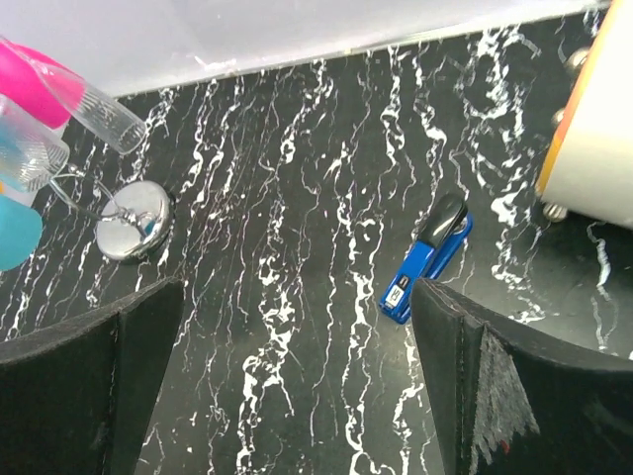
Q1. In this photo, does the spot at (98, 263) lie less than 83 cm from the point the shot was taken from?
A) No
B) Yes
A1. B

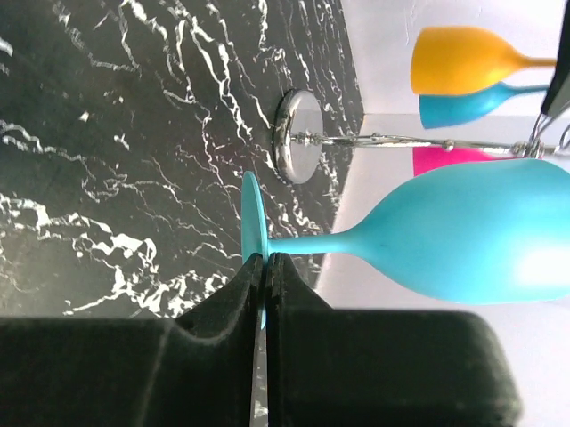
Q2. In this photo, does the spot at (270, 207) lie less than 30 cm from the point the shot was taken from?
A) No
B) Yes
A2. A

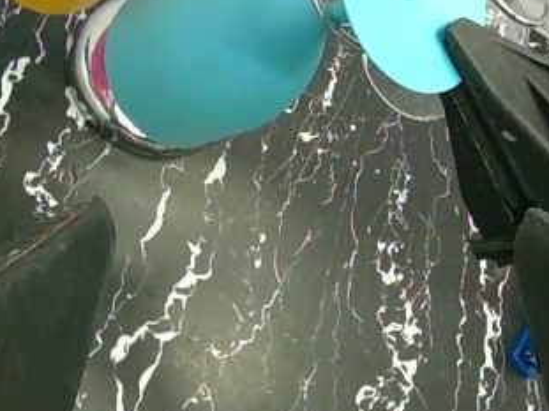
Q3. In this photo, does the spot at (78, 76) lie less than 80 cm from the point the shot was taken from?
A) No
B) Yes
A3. B

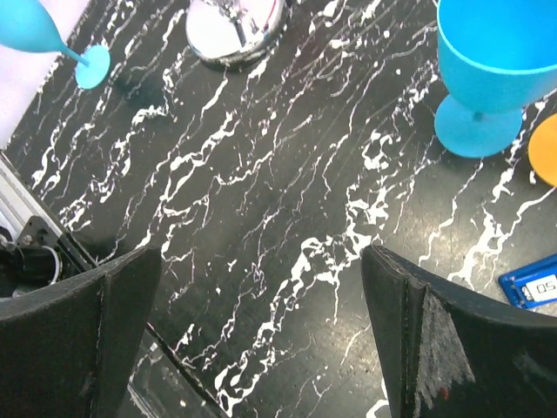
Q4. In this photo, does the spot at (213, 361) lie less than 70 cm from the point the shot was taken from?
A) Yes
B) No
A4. A

